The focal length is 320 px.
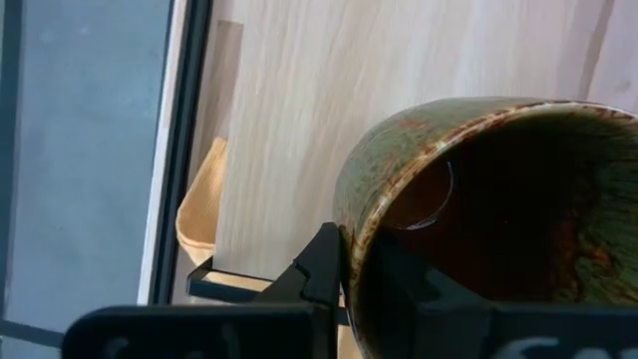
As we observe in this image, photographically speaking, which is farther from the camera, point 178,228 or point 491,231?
point 178,228

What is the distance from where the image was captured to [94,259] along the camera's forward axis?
1.295m

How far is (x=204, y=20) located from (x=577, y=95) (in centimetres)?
43.7

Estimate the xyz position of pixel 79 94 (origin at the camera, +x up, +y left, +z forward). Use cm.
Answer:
(35.5, 96.6, 127.3)

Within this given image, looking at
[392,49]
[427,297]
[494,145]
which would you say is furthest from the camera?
[392,49]

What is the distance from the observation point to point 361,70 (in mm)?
223

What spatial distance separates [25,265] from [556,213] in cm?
179.9

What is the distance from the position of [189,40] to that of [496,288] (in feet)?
1.244

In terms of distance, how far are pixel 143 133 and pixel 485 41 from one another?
1328 mm

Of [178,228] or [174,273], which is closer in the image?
[178,228]

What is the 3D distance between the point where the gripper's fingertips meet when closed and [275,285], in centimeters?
4.9

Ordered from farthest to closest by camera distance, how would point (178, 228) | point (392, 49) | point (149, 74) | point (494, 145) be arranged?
point (149, 74) → point (178, 228) → point (392, 49) → point (494, 145)

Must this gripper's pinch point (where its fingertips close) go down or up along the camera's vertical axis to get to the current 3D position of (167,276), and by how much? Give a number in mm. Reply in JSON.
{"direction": "down", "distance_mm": 90}

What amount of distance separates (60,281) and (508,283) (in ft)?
5.511

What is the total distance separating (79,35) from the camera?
49.76 inches

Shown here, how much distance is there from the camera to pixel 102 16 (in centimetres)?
125.6

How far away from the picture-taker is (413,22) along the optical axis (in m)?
0.221

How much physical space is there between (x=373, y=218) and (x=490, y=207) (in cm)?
11.2

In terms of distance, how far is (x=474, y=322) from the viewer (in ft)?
0.139

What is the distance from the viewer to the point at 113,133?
4.166 feet

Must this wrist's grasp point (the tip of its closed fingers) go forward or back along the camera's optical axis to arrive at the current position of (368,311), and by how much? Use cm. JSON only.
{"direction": "back", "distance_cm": 1.9}

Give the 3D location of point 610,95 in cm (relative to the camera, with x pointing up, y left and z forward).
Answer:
(10.1, -33.1, 36.6)

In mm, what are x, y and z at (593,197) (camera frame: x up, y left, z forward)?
(-5, -102, 120)

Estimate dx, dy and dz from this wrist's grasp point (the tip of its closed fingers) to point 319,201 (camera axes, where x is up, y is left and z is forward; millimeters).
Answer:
(6, 12, 117)

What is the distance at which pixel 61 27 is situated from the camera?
126.7 centimetres

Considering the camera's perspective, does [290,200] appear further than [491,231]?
Yes

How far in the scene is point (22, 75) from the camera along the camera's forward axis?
1.284 metres
